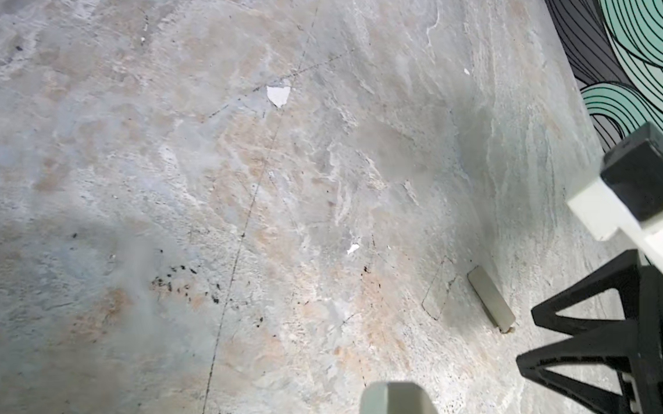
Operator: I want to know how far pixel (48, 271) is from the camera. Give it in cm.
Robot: approx. 19.6 centimeters
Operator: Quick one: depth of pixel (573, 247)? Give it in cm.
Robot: approx. 42.7 centimeters
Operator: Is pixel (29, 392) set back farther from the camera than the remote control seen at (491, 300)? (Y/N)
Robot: N
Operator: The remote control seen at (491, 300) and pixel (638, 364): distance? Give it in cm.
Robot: approx. 15.7 centimeters
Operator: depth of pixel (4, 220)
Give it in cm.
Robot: approx. 19.7 centimeters
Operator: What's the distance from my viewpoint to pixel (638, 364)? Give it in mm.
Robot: approx. 159 millimeters
